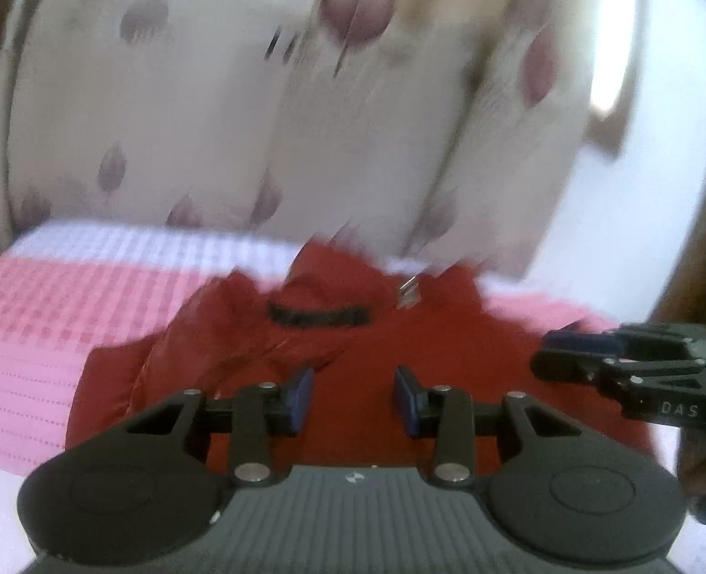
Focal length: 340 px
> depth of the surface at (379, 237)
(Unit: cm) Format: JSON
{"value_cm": 51.0}
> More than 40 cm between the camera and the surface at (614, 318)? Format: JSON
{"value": true}
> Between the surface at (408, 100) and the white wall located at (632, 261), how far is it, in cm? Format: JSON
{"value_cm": 66.3}
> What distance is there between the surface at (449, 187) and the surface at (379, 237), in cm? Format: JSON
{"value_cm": 12.9}
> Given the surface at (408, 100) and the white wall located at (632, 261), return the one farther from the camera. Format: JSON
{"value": "white wall located at (632, 261)"}
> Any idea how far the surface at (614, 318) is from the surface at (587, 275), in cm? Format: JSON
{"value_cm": 22.5}
